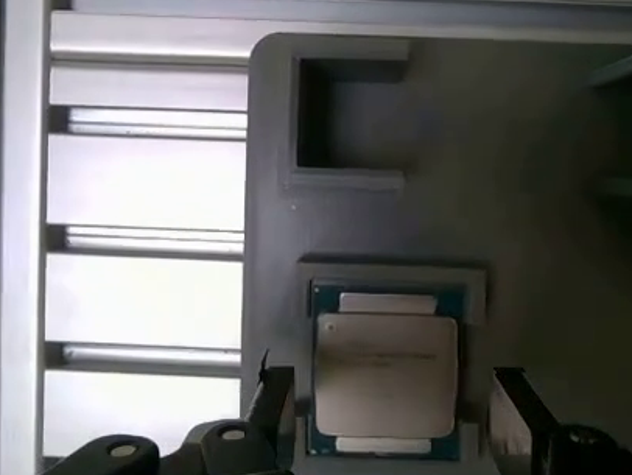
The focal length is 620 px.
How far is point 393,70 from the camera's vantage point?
0.563ft

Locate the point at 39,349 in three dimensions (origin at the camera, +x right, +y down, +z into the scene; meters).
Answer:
(-0.093, 0.038, 0.214)

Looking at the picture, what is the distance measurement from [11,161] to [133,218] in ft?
0.15

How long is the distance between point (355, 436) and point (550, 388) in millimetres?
65

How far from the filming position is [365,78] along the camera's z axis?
186mm

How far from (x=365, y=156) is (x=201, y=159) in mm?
54

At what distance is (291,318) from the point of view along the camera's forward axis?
199 millimetres

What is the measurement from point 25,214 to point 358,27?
0.13 meters

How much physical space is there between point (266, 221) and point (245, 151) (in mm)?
25

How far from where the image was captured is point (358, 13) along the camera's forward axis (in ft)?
0.64

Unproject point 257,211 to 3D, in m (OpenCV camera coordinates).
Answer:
(-0.018, -0.009, 0.197)

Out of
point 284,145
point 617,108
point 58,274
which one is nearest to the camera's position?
point 284,145

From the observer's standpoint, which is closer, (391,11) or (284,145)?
(284,145)

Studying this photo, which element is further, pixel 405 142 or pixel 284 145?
pixel 405 142

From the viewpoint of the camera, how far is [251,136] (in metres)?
0.20

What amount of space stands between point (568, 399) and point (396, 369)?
0.200 feet

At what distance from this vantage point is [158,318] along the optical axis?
0.21 metres

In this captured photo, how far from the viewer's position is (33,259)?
0.21 m

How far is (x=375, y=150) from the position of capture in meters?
0.19

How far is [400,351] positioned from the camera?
18.4cm

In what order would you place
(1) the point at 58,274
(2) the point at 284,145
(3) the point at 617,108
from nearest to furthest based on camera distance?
1. (2) the point at 284,145
2. (3) the point at 617,108
3. (1) the point at 58,274

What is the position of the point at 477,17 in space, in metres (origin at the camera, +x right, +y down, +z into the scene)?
(0.052, -0.071, 0.193)
